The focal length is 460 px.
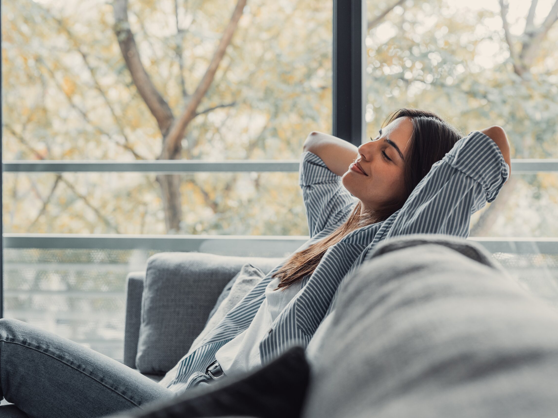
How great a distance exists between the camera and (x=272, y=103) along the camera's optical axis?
7.27 feet

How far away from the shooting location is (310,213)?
151cm

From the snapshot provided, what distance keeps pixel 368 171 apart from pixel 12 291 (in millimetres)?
1833

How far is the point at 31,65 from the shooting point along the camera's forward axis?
2.16 metres

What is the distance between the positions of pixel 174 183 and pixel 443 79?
135 centimetres

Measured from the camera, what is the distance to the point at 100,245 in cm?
218

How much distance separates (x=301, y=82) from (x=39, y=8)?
127 cm

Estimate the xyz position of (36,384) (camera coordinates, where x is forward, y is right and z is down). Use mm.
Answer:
(937, -497, 360)

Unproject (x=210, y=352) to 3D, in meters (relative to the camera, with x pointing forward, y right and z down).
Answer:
(1.20, -0.18, 0.37)

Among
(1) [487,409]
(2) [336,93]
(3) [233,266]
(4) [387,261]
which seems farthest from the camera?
(2) [336,93]

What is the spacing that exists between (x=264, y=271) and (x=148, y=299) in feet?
1.30

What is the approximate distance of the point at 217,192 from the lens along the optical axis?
227cm

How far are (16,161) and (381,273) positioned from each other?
7.12 feet

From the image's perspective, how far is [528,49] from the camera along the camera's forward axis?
2.03m

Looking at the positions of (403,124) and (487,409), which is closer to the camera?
(487,409)

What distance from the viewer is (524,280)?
2013 mm

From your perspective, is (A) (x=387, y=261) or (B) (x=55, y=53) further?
(B) (x=55, y=53)

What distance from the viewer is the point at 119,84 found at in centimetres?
233

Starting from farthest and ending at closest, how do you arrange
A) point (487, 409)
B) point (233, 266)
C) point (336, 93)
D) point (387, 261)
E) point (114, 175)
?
point (114, 175) → point (336, 93) → point (233, 266) → point (387, 261) → point (487, 409)

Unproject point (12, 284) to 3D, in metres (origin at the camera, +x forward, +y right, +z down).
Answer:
(2.15, -1.26, 0.35)

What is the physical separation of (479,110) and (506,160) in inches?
44.0

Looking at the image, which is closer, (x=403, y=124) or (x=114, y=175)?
(x=403, y=124)

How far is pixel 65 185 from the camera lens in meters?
2.24
